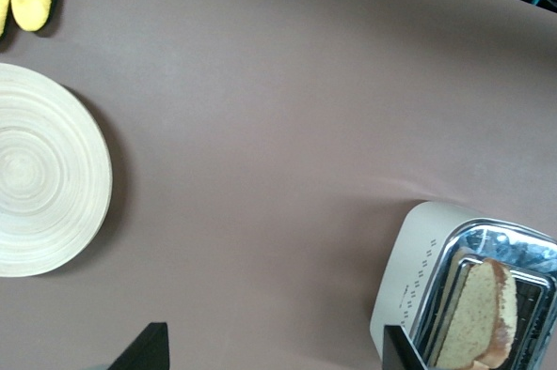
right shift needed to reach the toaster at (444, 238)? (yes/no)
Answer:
Yes
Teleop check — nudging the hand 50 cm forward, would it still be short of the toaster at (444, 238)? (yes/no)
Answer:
No
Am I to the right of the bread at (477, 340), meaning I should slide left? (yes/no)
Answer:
No
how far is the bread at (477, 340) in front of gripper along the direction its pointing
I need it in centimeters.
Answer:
That'd be 16.7 cm.
